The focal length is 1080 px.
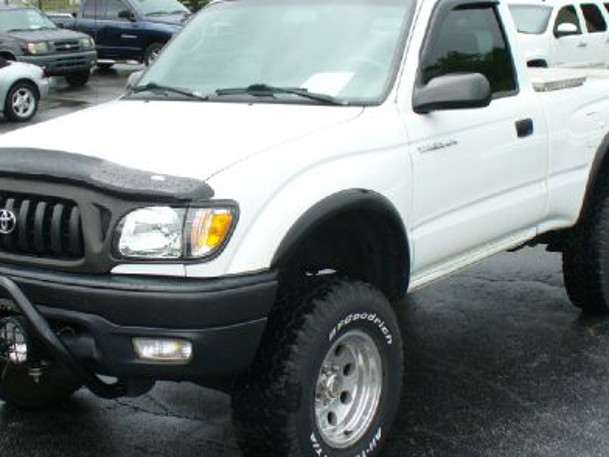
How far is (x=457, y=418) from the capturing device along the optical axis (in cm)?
506

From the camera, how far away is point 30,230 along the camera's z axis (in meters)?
3.99

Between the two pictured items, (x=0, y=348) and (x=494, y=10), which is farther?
(x=494, y=10)

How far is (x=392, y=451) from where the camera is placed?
4.71 metres

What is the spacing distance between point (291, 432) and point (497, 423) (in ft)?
4.55

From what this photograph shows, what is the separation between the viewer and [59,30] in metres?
23.0

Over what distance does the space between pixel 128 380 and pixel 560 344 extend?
2995mm

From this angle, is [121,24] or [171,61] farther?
[121,24]

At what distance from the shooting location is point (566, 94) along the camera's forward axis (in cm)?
597

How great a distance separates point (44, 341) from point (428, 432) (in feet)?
6.23

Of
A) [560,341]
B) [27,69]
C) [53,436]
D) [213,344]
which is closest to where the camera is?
[213,344]

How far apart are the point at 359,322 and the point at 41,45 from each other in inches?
745

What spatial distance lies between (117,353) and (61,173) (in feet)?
2.25

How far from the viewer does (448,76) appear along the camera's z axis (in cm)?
476

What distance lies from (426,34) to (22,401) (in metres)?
2.61

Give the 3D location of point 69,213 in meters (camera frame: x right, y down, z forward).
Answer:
(-0.86, -0.05, 3.93)

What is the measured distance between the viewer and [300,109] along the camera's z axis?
4.69 m

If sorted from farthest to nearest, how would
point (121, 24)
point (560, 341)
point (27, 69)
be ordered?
point (121, 24) → point (27, 69) → point (560, 341)

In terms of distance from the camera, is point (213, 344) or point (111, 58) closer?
point (213, 344)

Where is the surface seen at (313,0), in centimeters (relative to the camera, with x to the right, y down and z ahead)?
(4, -113, 536)

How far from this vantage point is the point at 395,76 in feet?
15.9

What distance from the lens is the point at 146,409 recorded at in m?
5.28

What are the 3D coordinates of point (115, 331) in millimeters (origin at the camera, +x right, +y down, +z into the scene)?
(-662, 362, 3795)
